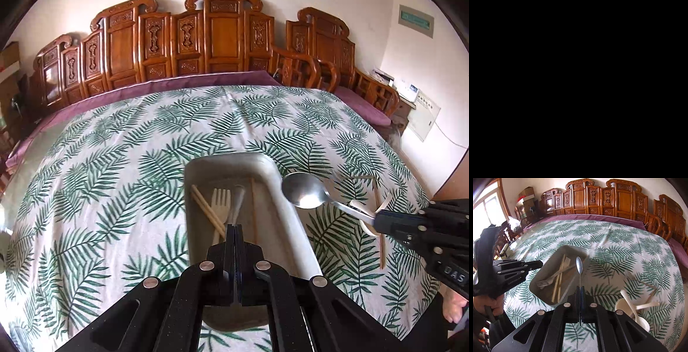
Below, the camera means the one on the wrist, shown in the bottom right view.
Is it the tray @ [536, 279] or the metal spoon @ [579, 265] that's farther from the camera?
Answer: the tray
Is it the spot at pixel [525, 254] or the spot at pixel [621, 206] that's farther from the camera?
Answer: the spot at pixel [621, 206]
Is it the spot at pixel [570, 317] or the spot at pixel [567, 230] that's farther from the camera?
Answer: the spot at pixel [567, 230]
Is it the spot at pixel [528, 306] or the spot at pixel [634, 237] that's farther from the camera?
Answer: the spot at pixel [634, 237]
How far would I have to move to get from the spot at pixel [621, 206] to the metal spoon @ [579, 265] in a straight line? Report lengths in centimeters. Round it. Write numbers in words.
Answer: one hundred twenty-one centimetres
